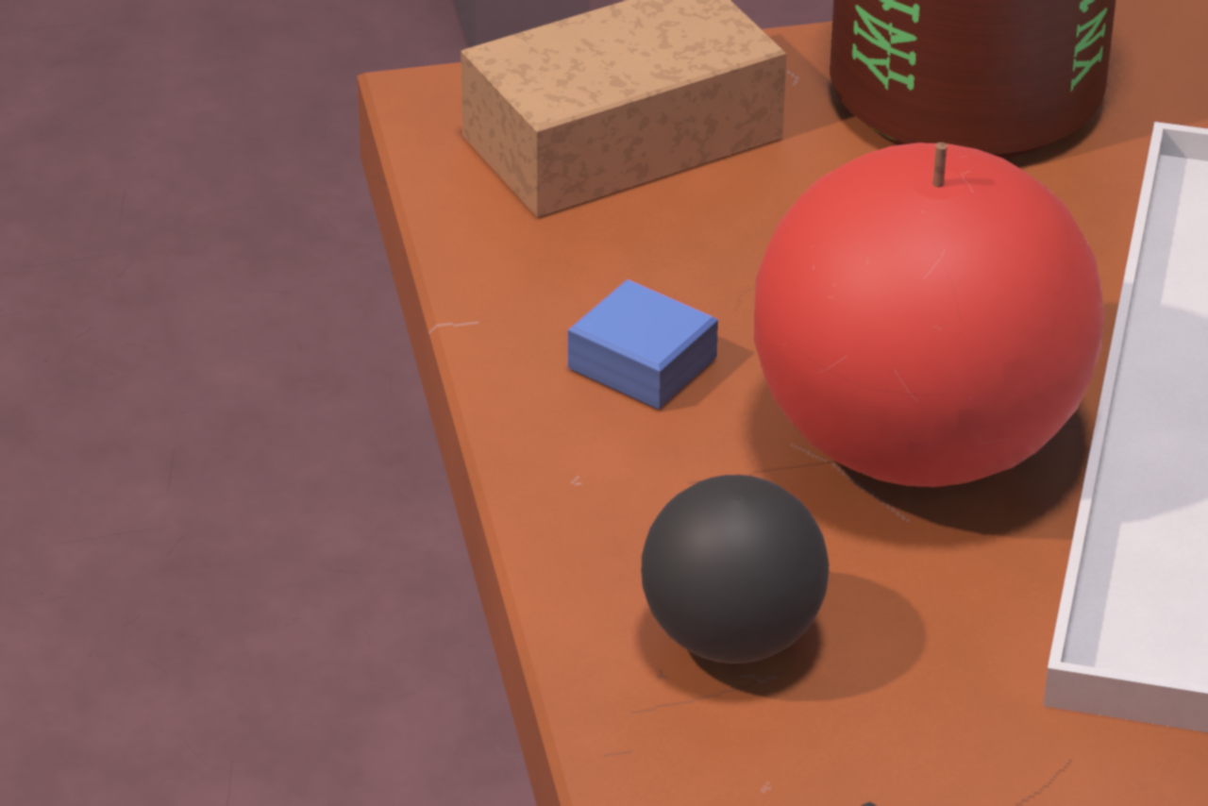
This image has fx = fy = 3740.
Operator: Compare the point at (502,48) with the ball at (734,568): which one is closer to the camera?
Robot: The ball at (734,568).
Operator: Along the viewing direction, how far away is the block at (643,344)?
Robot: Around 86.1cm.
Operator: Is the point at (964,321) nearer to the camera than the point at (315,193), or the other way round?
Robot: The point at (964,321).
